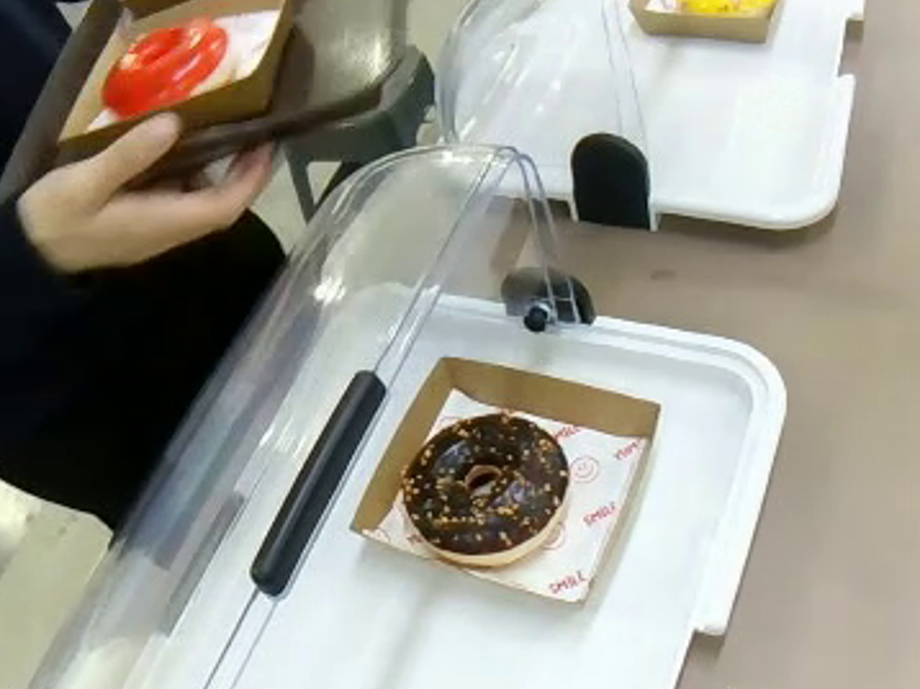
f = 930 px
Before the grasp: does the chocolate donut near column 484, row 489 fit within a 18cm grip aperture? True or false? true
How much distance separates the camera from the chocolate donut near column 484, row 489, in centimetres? about 51.3cm
